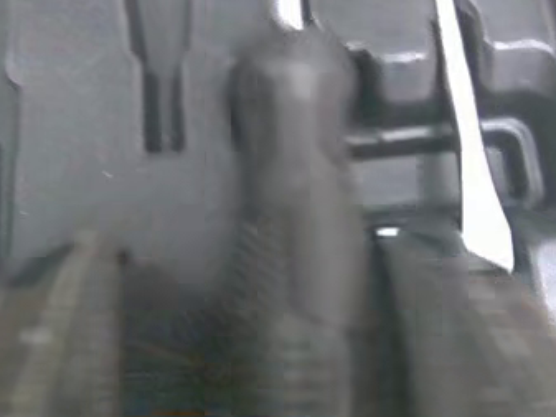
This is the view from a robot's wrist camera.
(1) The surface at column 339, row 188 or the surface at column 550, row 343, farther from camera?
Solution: surface at column 339, row 188
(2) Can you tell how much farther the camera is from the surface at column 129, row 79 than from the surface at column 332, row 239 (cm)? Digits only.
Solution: 3.5
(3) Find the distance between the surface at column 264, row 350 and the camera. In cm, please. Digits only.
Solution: 7.8
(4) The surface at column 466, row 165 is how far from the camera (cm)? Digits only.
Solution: 11.2
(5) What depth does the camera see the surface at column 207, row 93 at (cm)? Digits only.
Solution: 11.6
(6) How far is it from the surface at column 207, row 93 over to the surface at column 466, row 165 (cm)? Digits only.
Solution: 4.6
